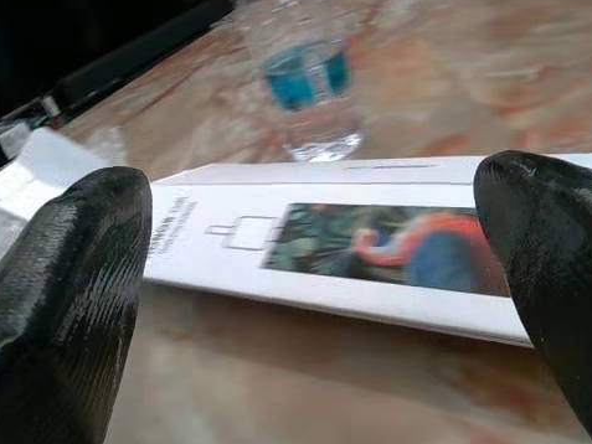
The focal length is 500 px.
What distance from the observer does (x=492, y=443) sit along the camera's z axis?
13.7cm

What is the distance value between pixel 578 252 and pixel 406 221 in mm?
103

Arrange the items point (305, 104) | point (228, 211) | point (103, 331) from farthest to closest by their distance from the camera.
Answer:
point (305, 104) > point (228, 211) > point (103, 331)

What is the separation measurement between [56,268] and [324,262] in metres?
0.124

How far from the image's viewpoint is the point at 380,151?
28.1cm

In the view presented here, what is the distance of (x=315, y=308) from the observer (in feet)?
0.552

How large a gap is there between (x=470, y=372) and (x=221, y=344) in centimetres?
9.5

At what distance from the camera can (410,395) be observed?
0.511ft

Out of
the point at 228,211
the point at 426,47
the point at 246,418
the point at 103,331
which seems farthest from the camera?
the point at 426,47

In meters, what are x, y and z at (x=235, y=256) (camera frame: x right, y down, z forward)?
(-0.024, 0.013, 0.194)

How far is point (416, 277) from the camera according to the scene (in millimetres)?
158

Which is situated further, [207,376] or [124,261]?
[207,376]

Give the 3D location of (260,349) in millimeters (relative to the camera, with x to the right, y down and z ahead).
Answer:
(-14, 49, 192)

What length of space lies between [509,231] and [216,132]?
333 millimetres

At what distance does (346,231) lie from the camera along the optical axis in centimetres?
18.3

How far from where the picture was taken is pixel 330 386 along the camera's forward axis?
0.168 metres

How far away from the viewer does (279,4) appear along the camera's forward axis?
0.795 feet

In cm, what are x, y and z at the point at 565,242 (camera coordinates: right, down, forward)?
(3.8, 0.3, 7.4)

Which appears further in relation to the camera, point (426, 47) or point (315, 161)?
point (426, 47)

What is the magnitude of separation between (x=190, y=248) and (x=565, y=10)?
33.0cm

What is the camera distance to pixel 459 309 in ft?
0.479

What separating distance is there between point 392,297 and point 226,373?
0.072m

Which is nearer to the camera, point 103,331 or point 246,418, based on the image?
point 103,331
